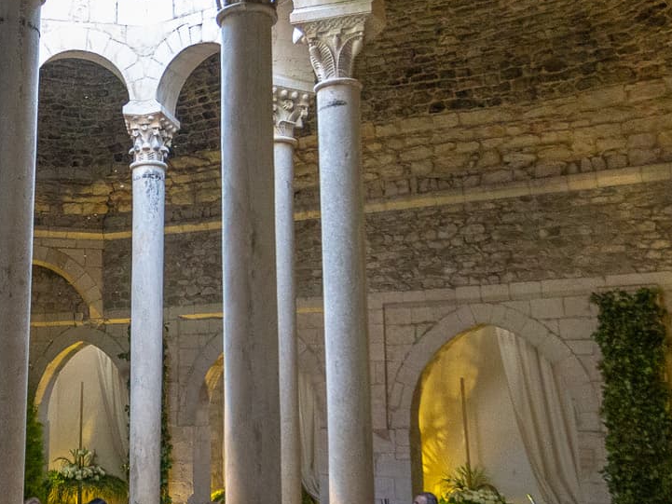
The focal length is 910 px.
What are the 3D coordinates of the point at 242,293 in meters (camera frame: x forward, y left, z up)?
(4.46, 0.48, -0.21)

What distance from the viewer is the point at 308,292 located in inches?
459

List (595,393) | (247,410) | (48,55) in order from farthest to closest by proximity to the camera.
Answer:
(595,393) → (48,55) → (247,410)

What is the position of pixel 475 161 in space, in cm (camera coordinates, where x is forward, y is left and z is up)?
(1104, -153, 106)

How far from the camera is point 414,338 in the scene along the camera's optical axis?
11.2 meters

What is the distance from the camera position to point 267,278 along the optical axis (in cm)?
450

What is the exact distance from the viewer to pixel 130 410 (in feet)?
25.8

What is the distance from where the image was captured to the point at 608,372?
10.3 meters

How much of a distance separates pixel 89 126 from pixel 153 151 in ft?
13.6

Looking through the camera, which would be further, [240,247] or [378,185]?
[378,185]

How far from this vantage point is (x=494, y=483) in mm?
13090

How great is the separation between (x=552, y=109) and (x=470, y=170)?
1152 millimetres

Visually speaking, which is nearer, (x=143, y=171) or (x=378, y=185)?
(x=143, y=171)

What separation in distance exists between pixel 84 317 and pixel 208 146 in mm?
3431

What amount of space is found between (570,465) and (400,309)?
2.52 m

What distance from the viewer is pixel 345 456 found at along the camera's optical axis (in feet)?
18.3

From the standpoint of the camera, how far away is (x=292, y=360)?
6519 mm

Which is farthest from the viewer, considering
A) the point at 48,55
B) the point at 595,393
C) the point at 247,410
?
the point at 595,393

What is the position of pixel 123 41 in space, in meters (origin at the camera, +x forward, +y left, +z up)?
(7.84, 1.90, 1.88)

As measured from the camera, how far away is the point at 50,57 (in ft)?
24.6

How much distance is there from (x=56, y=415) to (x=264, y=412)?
12.8m

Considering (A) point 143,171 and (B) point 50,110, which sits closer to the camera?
(A) point 143,171

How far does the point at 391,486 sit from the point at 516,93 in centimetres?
463
